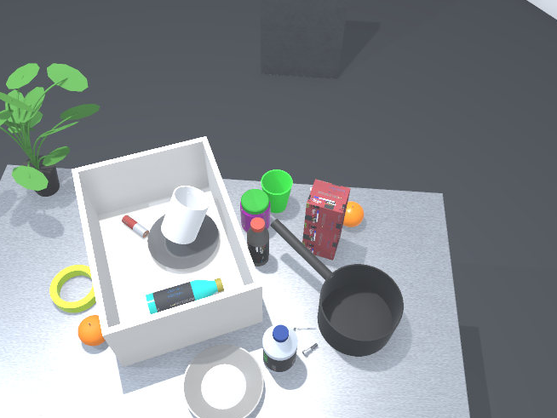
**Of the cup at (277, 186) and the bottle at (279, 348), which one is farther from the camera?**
Probably the cup.

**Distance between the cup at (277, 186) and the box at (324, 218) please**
0.23 metres or so.

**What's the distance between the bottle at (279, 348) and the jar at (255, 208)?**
Straight line: 0.33 metres.

